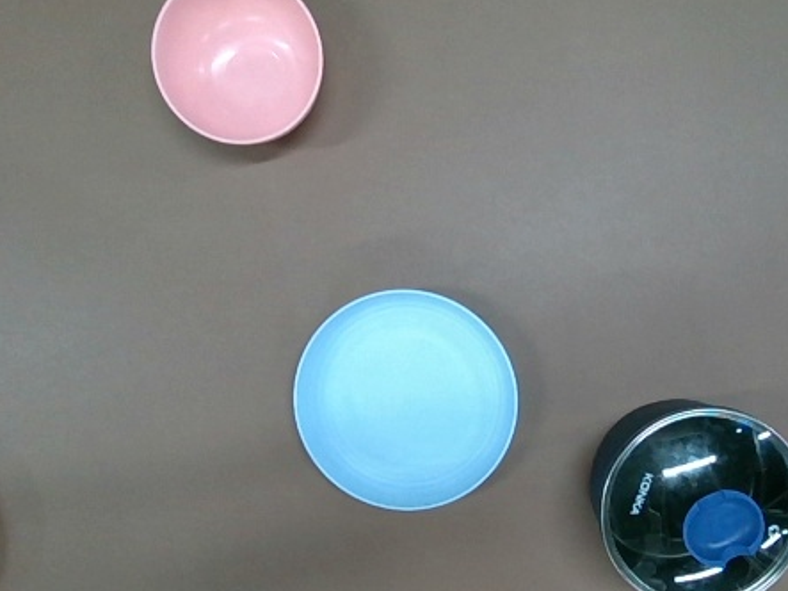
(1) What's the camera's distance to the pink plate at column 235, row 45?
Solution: Close to 22.9 inches.
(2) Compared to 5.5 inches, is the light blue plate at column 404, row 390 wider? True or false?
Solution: true
